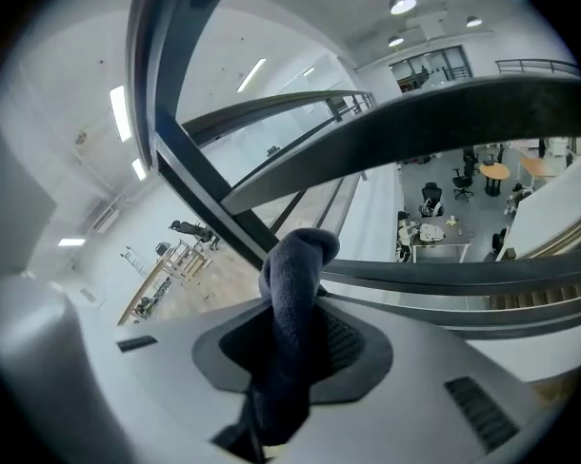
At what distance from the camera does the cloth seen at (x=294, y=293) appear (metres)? 0.098m.
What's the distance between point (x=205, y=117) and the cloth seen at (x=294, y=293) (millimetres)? 506mm.
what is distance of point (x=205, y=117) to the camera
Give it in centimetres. 31.6cm.
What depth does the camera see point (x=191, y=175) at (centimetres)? 19.6cm.
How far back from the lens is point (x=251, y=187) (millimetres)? 165mm.
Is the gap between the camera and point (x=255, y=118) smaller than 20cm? No.
